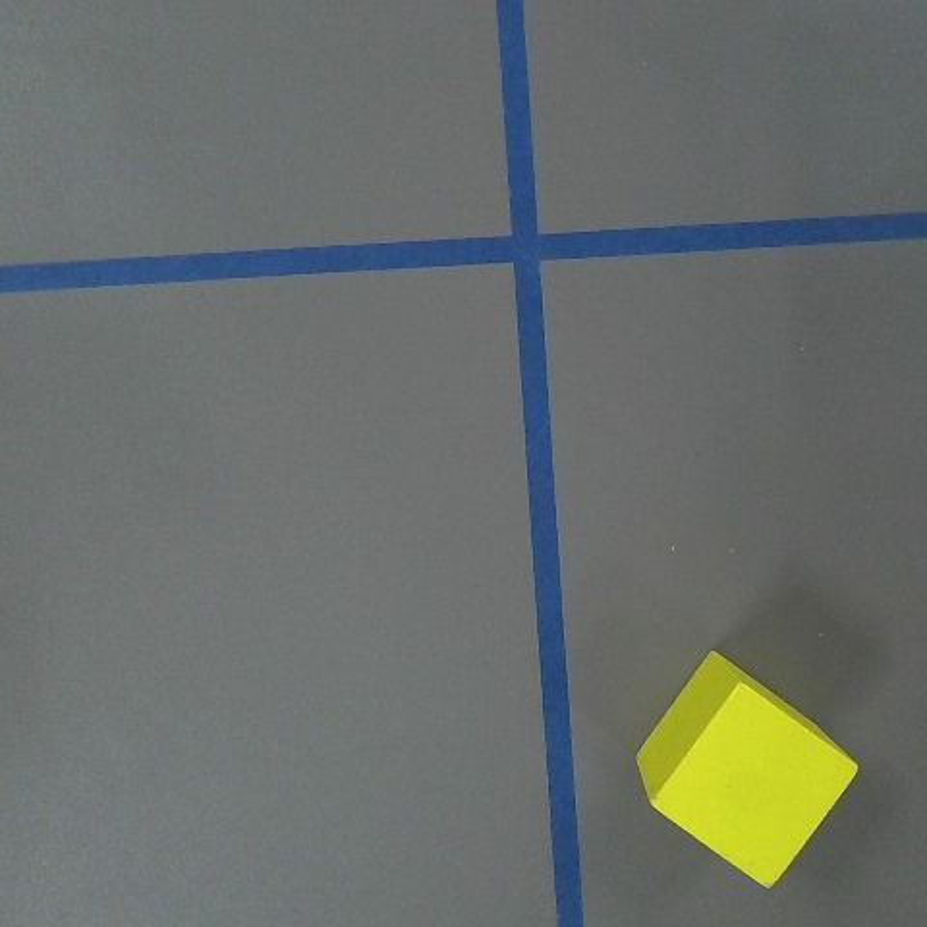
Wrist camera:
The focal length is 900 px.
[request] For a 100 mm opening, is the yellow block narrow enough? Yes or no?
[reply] Yes.
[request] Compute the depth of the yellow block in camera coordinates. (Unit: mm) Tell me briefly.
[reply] The yellow block lies at roughly 289 mm from the camera.
